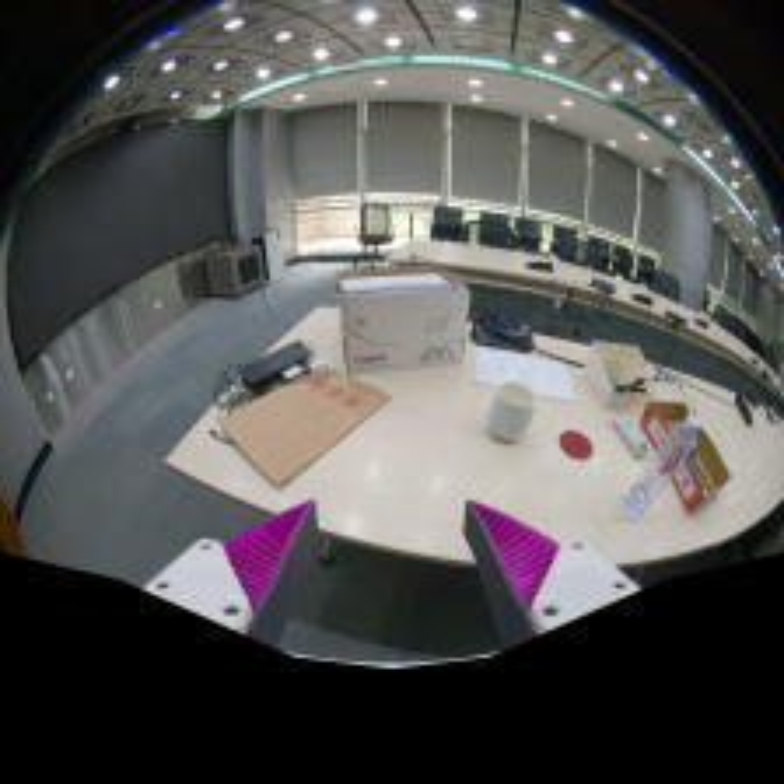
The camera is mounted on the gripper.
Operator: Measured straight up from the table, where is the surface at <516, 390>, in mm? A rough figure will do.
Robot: 88
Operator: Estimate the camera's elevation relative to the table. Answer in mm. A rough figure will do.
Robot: 450
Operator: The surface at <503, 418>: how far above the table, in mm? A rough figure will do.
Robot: 63
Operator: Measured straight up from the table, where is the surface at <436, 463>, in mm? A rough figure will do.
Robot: 0
